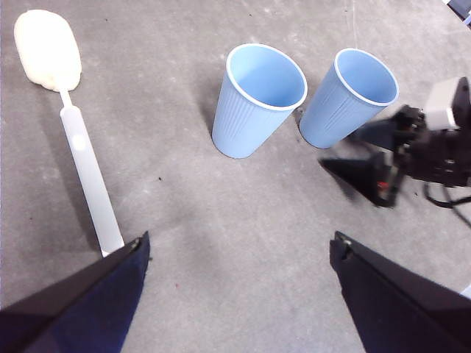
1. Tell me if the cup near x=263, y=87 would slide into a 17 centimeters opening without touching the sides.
Yes
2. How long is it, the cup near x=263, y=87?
Around 11.5 centimeters
